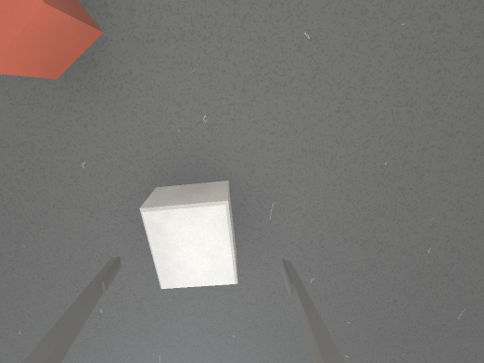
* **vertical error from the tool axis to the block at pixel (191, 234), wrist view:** Up by 1 cm.
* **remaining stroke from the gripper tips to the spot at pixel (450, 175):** 3 cm.
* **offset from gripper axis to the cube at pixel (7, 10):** Left by 6 cm and up by 11 cm.
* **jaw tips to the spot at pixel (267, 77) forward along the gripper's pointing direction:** 4 cm.
